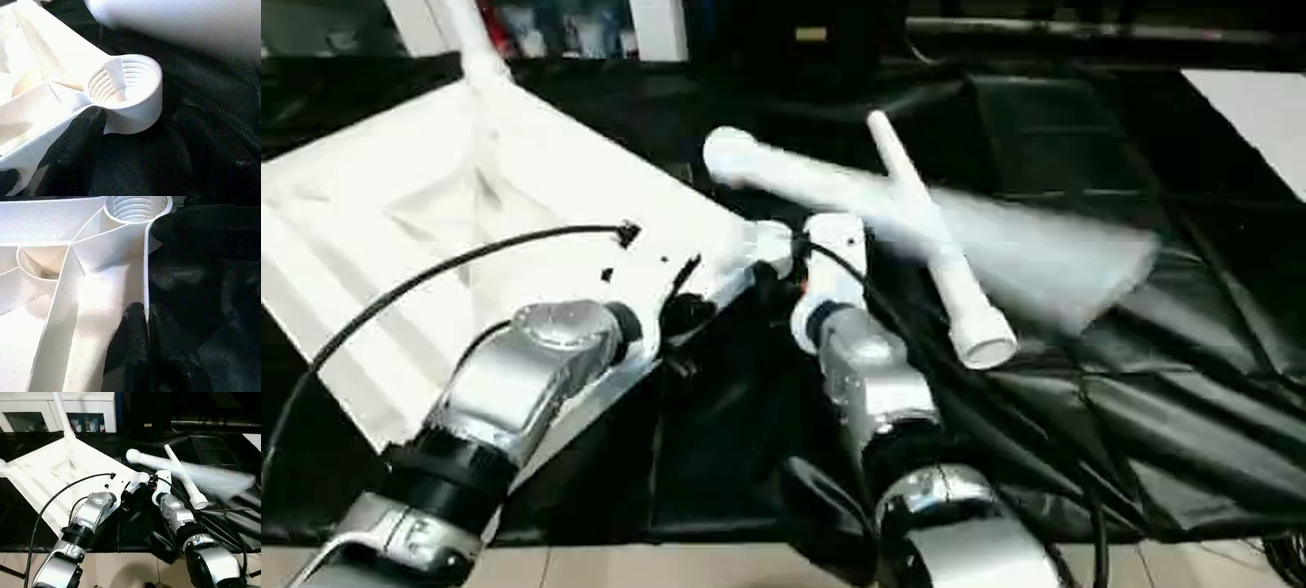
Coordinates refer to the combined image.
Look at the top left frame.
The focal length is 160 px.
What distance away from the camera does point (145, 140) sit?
0.154 meters

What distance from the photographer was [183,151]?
0.140 m
